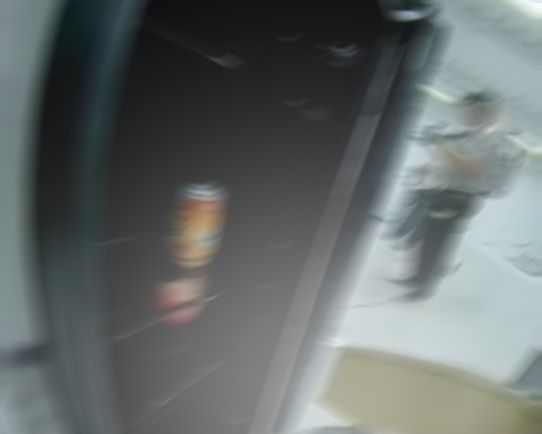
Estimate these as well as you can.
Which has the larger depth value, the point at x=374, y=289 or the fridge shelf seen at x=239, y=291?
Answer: point at x=374, y=289
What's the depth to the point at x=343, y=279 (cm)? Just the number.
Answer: 43
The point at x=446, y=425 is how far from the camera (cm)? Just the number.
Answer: 10
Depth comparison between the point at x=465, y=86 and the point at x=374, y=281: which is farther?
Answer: point at x=465, y=86
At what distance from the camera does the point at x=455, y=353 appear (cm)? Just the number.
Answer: 161
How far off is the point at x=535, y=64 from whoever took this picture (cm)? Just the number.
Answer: 238
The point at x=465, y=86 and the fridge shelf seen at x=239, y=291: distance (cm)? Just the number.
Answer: 499
